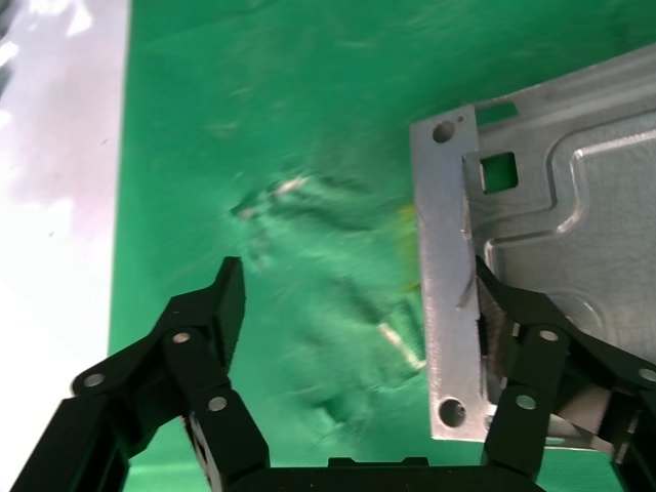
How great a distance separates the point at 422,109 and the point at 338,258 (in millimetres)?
80

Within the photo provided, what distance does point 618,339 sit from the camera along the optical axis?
0.153 metres

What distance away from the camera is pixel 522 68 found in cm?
19.4

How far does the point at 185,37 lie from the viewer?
265 millimetres

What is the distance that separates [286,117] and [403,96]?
6.1 centimetres

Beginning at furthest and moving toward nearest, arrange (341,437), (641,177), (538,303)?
(341,437)
(641,177)
(538,303)

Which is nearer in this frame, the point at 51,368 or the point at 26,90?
the point at 51,368

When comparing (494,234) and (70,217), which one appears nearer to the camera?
(494,234)

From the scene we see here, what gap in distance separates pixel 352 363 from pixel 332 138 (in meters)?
0.108

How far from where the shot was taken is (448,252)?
0.159 m

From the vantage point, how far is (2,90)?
1.771 feet

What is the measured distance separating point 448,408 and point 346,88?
156 mm

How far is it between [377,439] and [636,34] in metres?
0.194

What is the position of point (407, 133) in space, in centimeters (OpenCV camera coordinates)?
(3.7, -5.2, 20.8)

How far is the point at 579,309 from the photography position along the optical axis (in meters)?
0.160

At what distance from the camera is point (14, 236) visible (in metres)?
0.479

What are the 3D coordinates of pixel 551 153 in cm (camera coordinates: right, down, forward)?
(8.6, -3.6, 17.2)

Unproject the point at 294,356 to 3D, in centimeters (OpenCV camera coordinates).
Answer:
(-1.6, 5.2, 21.0)

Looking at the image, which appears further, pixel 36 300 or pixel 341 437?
pixel 36 300

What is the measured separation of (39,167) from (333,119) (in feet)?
1.371

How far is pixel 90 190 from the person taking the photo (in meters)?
0.453

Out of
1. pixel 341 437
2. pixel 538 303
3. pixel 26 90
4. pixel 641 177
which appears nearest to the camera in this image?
pixel 538 303

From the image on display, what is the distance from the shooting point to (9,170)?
504 millimetres
